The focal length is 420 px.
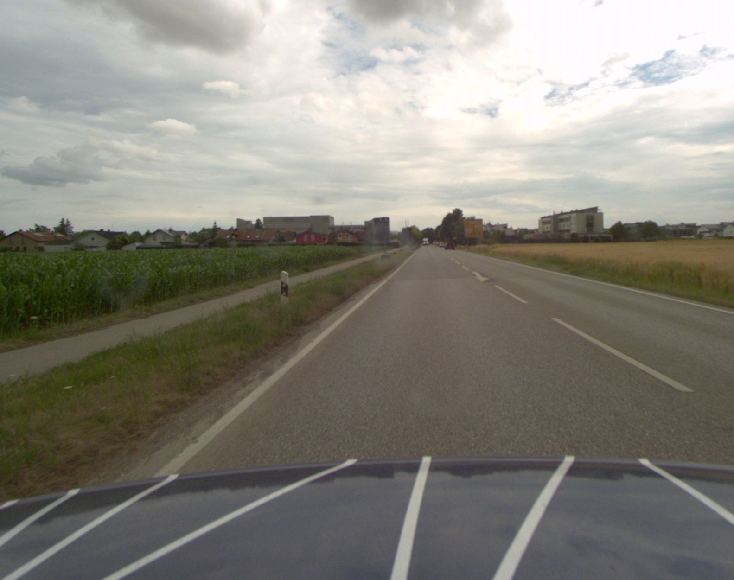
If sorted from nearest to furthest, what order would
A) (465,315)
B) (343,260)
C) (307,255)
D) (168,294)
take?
(465,315) < (168,294) < (307,255) < (343,260)

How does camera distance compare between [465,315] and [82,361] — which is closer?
[82,361]

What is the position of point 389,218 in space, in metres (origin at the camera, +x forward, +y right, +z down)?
(33.26, 2.00, -5.69)

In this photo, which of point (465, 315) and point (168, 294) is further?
point (168, 294)

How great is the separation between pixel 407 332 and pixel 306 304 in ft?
9.37

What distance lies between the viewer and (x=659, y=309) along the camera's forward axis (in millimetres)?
9248

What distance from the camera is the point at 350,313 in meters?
10.3

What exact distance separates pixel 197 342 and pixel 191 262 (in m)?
12.2

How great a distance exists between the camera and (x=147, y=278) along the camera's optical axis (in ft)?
48.2

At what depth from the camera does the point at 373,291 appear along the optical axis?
570 inches

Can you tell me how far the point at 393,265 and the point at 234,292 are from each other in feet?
36.2

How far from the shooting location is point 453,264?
28152 mm

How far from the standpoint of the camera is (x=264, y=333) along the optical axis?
23.6ft

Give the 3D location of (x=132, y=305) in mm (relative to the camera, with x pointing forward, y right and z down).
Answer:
(14146, -6928, 374)

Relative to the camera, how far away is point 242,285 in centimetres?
1946

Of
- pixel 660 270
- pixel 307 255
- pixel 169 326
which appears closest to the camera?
pixel 169 326

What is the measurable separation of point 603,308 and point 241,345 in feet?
26.5

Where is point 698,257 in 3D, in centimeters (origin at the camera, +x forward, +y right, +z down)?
(1617, 1424, -133)

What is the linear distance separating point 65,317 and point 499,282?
13121 mm

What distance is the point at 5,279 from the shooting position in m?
11.1

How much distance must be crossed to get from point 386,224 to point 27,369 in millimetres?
27296

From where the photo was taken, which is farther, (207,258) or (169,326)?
(207,258)

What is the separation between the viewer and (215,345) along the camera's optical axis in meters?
7.02
